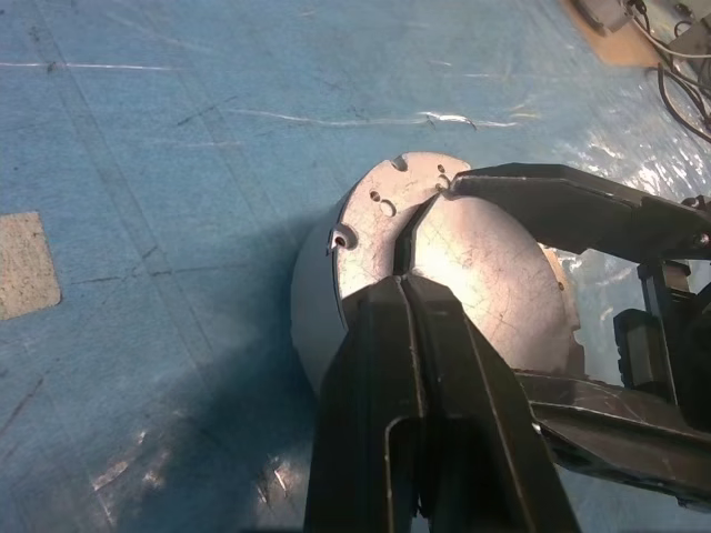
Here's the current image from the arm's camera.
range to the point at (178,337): 11.2 cm.
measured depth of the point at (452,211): 12.2 cm.
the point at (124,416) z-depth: 9.8 cm.
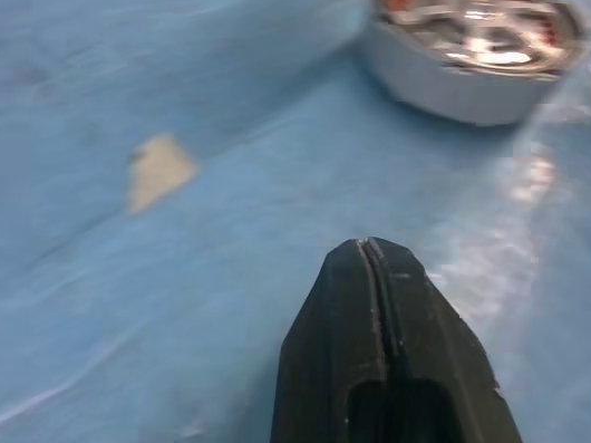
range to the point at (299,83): 20.2 cm.
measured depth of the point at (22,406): 11.5 cm.
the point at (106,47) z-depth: 20.6 cm.
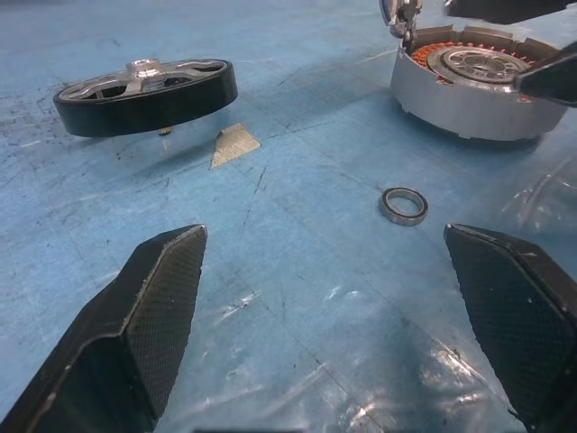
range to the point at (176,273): 8.1 cm.
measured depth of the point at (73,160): 17.1 cm.
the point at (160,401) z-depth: 7.0 cm.
